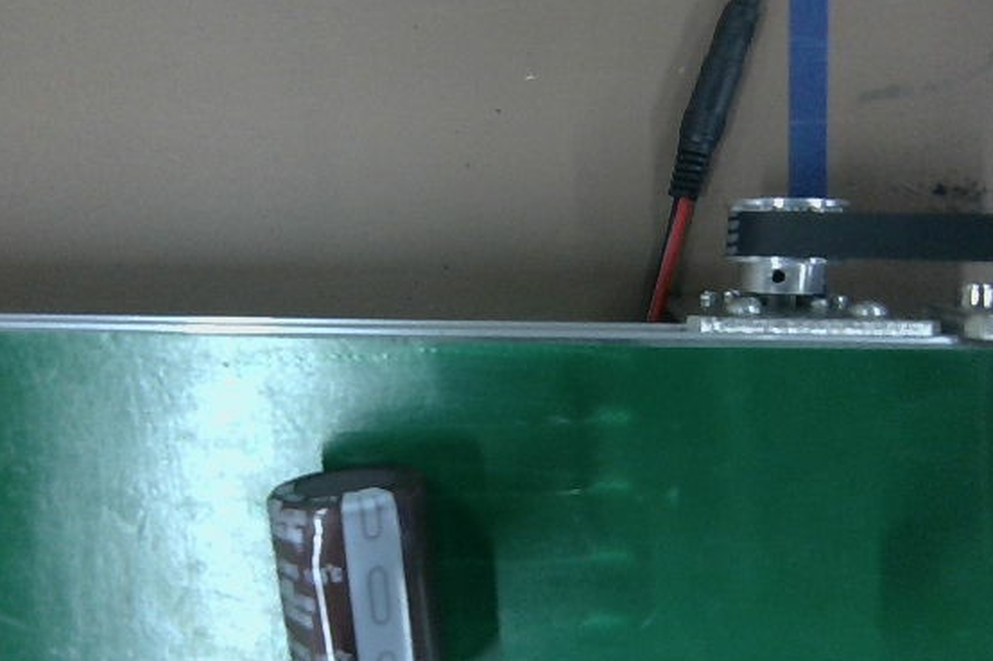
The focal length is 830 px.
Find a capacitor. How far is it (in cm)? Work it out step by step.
Location: (352, 543)
Endpoints: (287, 626), (432, 608)
Apparent size = √((432 - 287)² + (626 - 608)²) = 146 px
Physical size ≈ 2.9 cm
Depth = focal length × physical size / apparent size = 830 × 2.9 / 146 = 16.5 cm
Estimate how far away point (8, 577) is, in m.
0.189
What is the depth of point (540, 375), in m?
0.171
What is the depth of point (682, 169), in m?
0.219
